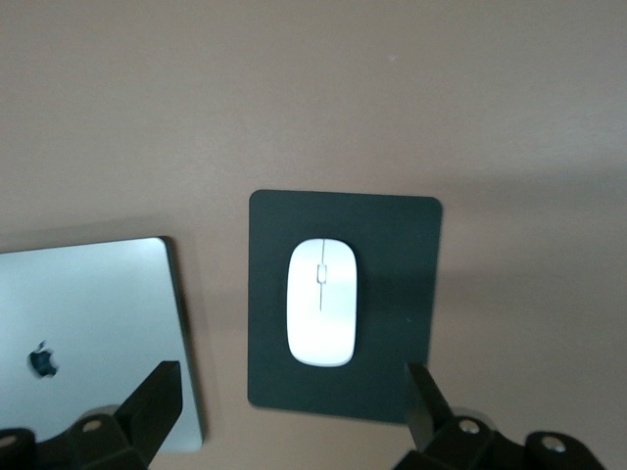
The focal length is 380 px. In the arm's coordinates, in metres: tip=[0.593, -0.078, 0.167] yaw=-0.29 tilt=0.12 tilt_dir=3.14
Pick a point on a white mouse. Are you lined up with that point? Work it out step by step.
White mouse: at (321, 302)
Where the gripper would land: (326, 291)
Offset right in the image: about -0.004 m
Offset up in the image: about -0.010 m
Image right, in the arm's axes = (cos(yaw), sin(yaw)) = (cos(-0.29), sin(-0.29)) = (0.958, -0.286)
Image up, in the arm's axes = (-sin(yaw), cos(yaw)) = (0.286, 0.958)
Move = offset right * image right + offset up * image up = -0.004 * (0.958, -0.286) + (-0.010) * (0.286, 0.958) = (-0.007, -0.008) m
Goal = tip + move = (0.593, -0.078) + (-0.007, -0.008) = (0.586, -0.086) m
Distance to move = sqrt((-0.007)^2 + (-0.008)^2) = 0.011 m
Lined up (within 0.02 m)? 0.011 < 0.02, so yes
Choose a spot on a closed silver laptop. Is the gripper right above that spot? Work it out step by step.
Closed silver laptop: at (88, 323)
Where the gripper would land: (326, 291)
Offset right in the image: about -0.228 m
Offset up in the image: about -0.038 m
Image right, in the arm's axes = (cos(yaw), sin(yaw)) = (cos(-0.29), sin(-0.29)) = (0.958, -0.286)
Image up, in the arm's axes = (-sin(yaw), cos(yaw)) = (0.286, 0.958)
Move = offset right * image right + offset up * image up = -0.228 * (0.958, -0.286) + (-0.038) * (0.286, 0.958) = (-0.229, 0.029) m
Goal = tip + move = (0.593, -0.078) + (-0.229, 0.029) = (0.364, -0.049) m
Distance to move = sqrt((-0.229)^2 + 0.029^2) = 0.231 m
Lined up (within 0.02 m)? 0.231 >= 0.02, so no
